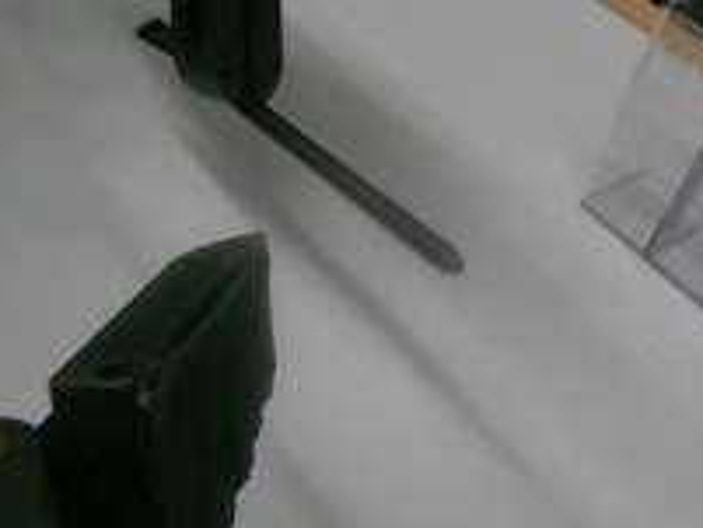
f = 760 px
What's the distance from my viewpoint to the spot at pixel column 110, row 354, in millimetres?
Answer:
70
the spot at pixel column 169, row 71 vs the spot at pixel column 466, row 515, which is further away
Answer:
spot at pixel column 169, row 71
So how far away from us is the spot at pixel column 348, row 15 in this picture, in millimetres?
Answer:
440
